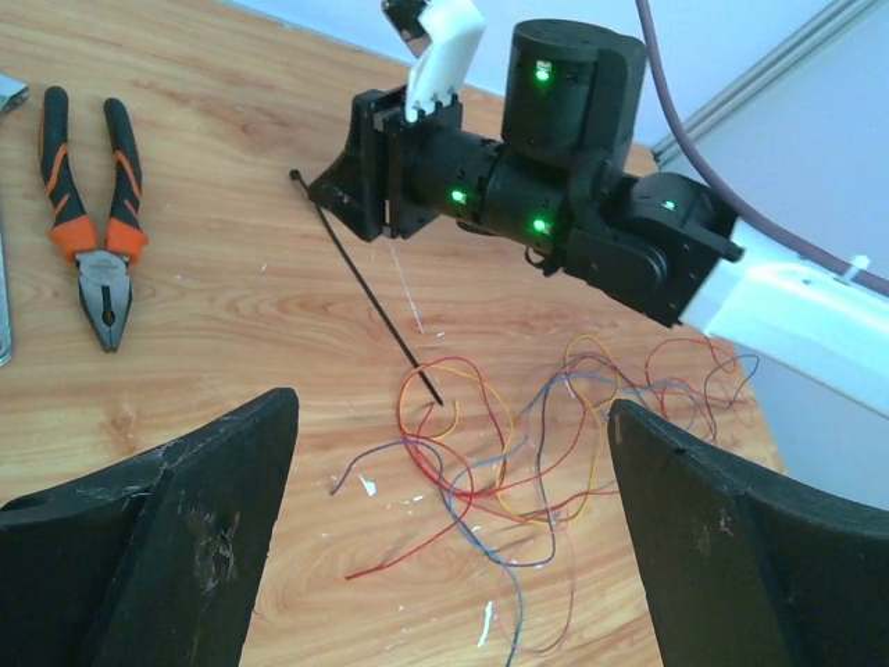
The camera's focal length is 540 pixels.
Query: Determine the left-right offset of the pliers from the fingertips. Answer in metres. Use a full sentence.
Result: Measured sideways from the fingers, the position of the pliers is 0.226 m left.
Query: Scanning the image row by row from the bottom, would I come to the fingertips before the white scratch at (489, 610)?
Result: No.
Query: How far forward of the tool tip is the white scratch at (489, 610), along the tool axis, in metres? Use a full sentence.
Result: In the gripper's forward direction, the gap from the tips to the white scratch at (489, 610) measures 0.026 m.
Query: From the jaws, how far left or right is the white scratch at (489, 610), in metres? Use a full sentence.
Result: The TCP must translate sideways to align with the white scratch at (489, 610), by 0.028 m right.
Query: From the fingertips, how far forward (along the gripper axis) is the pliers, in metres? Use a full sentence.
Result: The approach-axis offset between the TCP and the pliers is 0.160 m.
